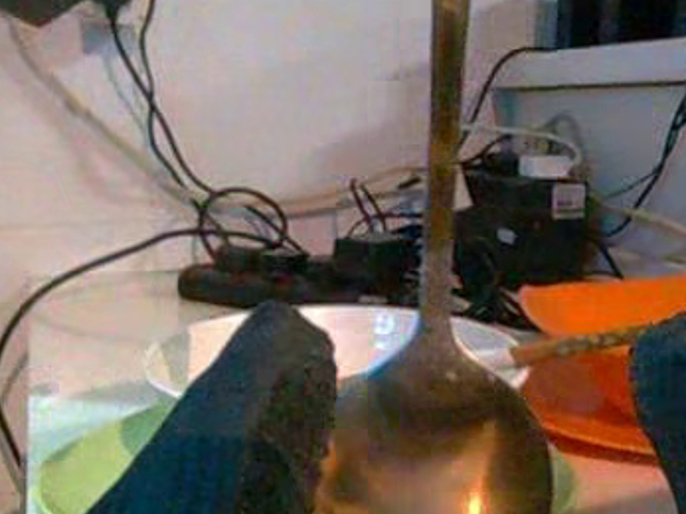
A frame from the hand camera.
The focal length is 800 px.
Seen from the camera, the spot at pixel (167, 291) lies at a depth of 78 centimeters.
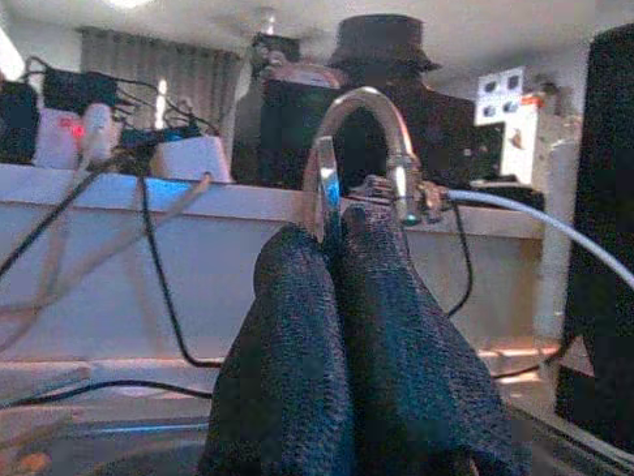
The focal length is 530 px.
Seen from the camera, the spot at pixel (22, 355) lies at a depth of 50 centimeters.
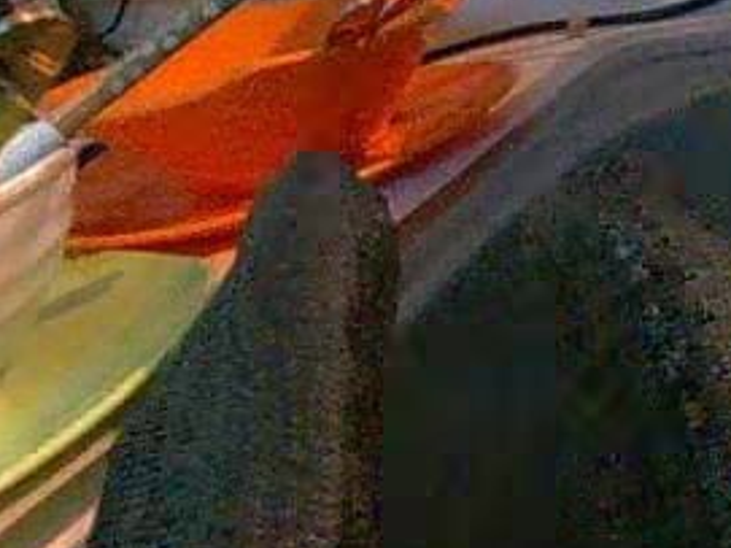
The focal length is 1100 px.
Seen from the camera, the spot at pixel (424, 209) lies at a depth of 39 centimeters.
